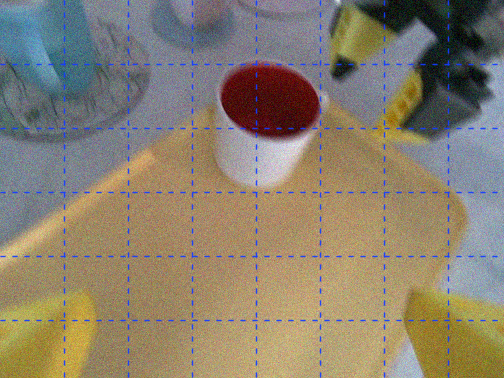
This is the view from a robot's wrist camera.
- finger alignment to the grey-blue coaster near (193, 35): 6.6 centimetres to the left and 7.7 centimetres up
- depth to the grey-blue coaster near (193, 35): 37.6 centimetres
